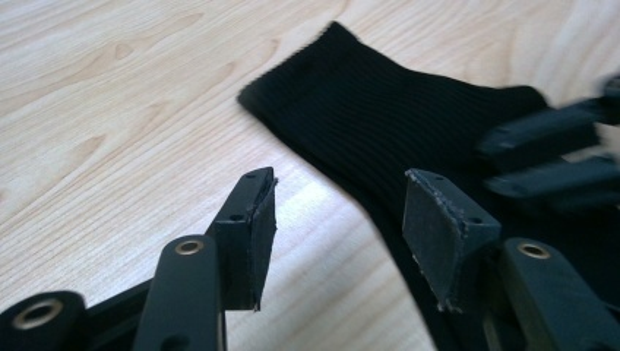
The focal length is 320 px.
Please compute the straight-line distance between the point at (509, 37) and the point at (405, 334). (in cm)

My estimate is 19.4 centimeters.

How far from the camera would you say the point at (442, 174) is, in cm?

The depth is 14.4 centimeters.

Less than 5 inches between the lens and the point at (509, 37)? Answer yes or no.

No.

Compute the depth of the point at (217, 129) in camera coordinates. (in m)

0.169 meters.

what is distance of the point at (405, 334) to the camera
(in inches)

That's 4.7 inches.

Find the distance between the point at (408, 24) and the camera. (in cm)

Somewhere near 21.1 centimeters.

